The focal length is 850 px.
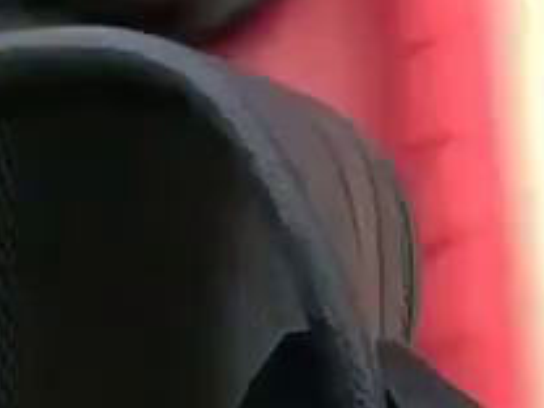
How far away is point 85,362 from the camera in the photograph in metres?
0.137

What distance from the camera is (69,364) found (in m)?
0.135

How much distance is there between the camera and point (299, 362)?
0.314 feet

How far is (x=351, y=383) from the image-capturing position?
81 millimetres
